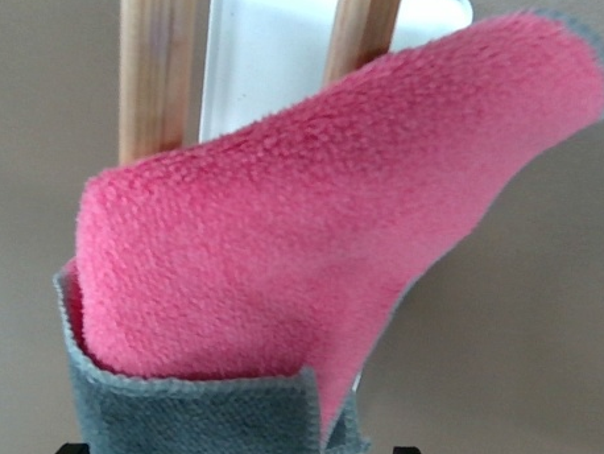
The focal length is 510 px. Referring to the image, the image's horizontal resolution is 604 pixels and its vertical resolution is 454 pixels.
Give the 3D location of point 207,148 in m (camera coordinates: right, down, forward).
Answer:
(-0.020, -0.017, 0.110)

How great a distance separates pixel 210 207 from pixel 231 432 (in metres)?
0.068

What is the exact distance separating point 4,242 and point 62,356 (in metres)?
0.090

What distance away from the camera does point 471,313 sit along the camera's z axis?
25.9 centimetres

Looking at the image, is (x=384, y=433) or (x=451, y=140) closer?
(x=451, y=140)

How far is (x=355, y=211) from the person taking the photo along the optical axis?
0.376 ft

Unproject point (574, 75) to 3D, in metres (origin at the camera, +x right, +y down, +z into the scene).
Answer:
(0.060, -0.033, 0.119)

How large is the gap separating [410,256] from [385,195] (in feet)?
0.065

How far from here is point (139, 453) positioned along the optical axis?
0.142 meters

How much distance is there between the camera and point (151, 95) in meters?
0.114

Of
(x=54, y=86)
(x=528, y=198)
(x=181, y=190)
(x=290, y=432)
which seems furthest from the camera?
(x=54, y=86)

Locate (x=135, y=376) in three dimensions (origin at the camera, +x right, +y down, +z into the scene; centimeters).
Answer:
(-4.4, 3.9, 12.9)

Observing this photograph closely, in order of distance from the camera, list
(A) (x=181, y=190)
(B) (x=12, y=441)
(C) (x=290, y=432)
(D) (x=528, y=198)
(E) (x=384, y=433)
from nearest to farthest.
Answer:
(A) (x=181, y=190) → (C) (x=290, y=432) → (D) (x=528, y=198) → (E) (x=384, y=433) → (B) (x=12, y=441)

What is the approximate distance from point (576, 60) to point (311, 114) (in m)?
0.061

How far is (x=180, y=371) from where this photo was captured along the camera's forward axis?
129mm

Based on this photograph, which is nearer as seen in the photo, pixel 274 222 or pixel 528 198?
pixel 274 222

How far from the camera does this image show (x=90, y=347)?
0.420ft

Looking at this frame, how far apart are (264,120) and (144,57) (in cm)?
2.9

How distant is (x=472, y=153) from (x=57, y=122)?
0.233 meters

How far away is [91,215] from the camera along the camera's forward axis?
0.361ft

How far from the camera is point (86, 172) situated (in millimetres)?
280

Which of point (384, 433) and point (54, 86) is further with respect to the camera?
point (384, 433)

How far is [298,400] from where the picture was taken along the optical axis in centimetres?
13.4
